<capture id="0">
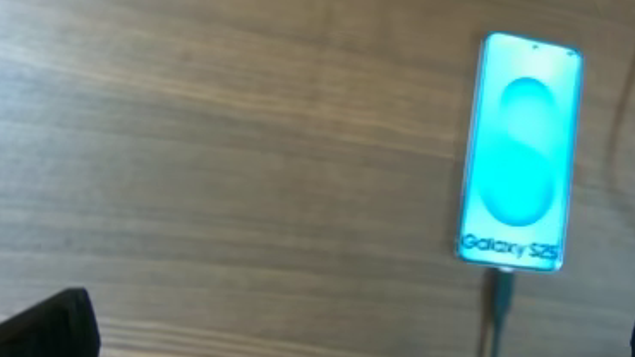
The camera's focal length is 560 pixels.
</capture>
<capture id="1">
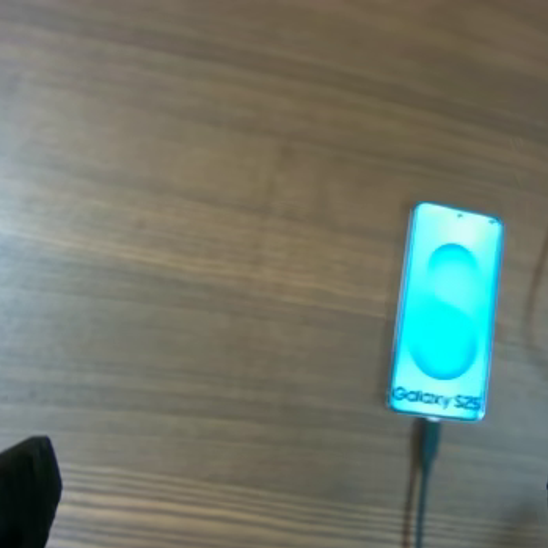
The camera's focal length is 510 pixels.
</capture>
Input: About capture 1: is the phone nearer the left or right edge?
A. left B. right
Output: B
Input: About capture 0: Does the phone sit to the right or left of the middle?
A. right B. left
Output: A
